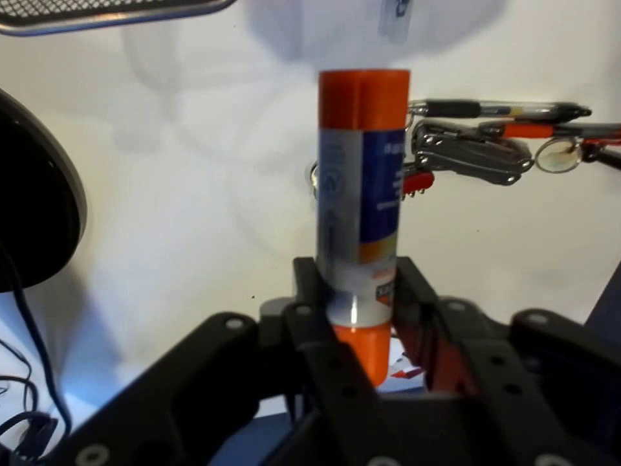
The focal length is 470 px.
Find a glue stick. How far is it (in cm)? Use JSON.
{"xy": [362, 94], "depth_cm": 12.7}
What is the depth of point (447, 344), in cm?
11.1
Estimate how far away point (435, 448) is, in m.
0.083
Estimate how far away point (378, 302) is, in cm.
15.0
